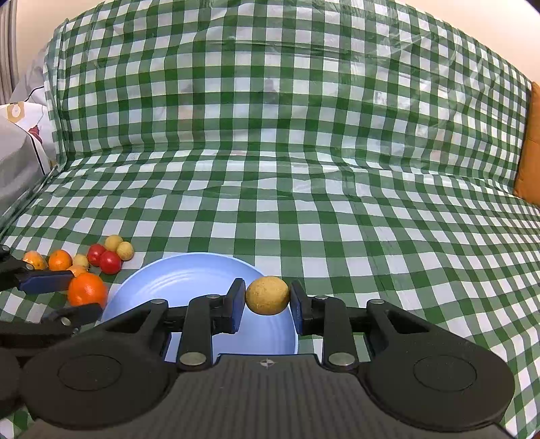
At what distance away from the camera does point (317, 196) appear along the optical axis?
435 mm

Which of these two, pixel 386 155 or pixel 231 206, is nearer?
pixel 231 206

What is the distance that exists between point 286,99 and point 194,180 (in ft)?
0.860

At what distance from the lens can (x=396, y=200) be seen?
452 millimetres

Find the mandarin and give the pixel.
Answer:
[87, 289]

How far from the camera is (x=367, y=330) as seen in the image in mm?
85

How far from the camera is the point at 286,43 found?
17.12 inches

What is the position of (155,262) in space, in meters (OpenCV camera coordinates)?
(-0.134, 0.044, 0.276)

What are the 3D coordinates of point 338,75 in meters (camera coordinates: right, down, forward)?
(0.153, -0.330, 0.465)

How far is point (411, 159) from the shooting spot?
1.808 feet

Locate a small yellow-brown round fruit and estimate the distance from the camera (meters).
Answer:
[267,294], 0.132 meters

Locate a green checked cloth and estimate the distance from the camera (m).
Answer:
[337,220], 0.390 m

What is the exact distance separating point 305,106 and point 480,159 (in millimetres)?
564

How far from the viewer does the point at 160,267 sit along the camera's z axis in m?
0.280

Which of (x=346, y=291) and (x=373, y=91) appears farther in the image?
(x=373, y=91)

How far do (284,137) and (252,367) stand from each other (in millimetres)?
549

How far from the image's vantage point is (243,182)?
0.452 meters

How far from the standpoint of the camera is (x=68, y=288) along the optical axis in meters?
0.158

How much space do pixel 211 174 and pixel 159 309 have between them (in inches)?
16.43
